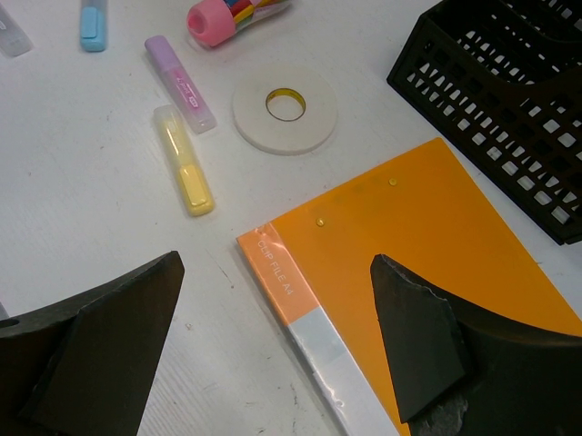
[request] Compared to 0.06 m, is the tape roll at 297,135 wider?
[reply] yes
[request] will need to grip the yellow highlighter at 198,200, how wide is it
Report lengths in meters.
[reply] 0.024 m
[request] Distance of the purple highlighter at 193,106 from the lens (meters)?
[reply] 0.351 m
